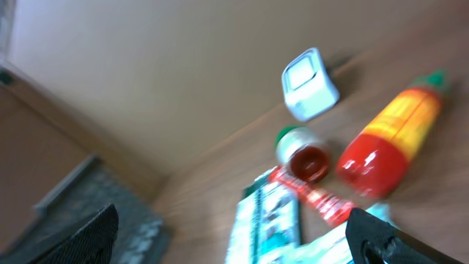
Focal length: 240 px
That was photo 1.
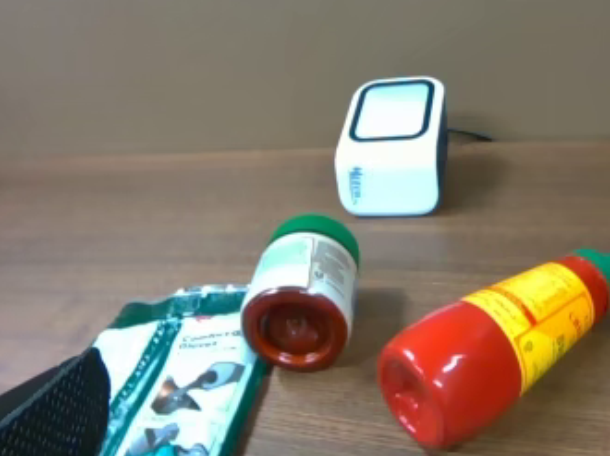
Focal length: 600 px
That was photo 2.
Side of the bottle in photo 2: right.
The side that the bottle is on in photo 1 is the right.
